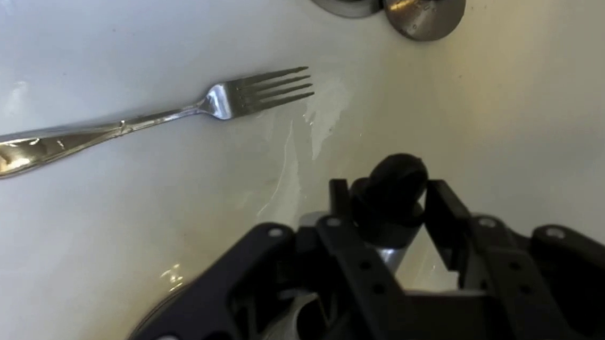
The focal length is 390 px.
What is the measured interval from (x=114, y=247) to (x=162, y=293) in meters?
0.047

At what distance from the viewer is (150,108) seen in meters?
0.267

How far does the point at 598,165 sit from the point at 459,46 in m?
0.229

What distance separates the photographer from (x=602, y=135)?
1.383ft

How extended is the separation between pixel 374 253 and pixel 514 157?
0.343 metres

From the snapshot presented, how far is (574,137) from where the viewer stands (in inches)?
16.06

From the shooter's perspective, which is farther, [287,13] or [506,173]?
[506,173]

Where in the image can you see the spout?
(285,332)

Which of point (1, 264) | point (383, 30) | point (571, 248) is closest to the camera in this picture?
point (571, 248)

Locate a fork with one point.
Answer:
[232,100]

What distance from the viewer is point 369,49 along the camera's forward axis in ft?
1.047

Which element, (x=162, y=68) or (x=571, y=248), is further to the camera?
(x=162, y=68)

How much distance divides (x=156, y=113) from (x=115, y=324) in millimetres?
150

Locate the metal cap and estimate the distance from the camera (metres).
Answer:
(397, 177), 0.159 metres

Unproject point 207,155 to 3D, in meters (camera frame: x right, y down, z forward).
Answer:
(-0.068, -0.011, 0.284)

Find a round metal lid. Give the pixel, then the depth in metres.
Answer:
[423, 12], 0.319 metres

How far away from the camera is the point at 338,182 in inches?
6.32

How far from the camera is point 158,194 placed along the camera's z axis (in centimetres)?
27.6

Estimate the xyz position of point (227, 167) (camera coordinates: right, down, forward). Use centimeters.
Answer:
(-5.5, -0.2, 29.0)

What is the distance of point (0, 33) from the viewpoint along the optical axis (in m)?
0.234

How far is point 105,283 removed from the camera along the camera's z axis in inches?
10.69
